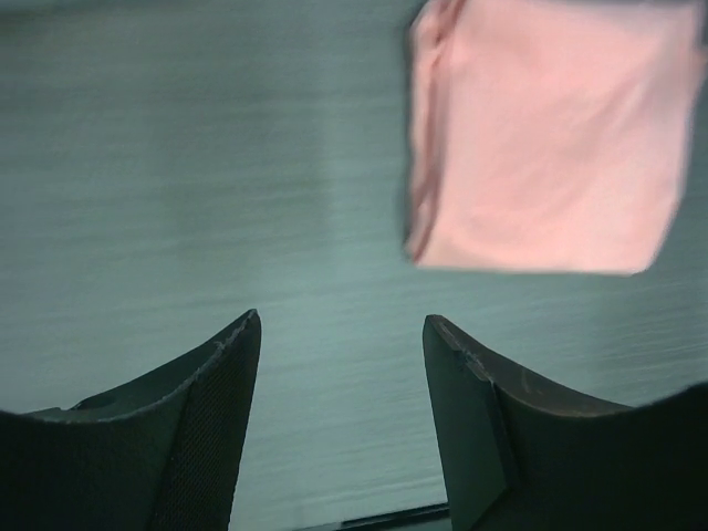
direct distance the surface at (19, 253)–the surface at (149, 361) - 4.9 inches
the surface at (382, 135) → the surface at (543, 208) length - 5.7 inches
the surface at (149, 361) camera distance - 13.9 inches
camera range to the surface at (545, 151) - 13.5 inches
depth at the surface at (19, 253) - 12.6 inches
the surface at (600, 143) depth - 13.6 inches
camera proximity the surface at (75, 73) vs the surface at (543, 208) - The surface at (75, 73)
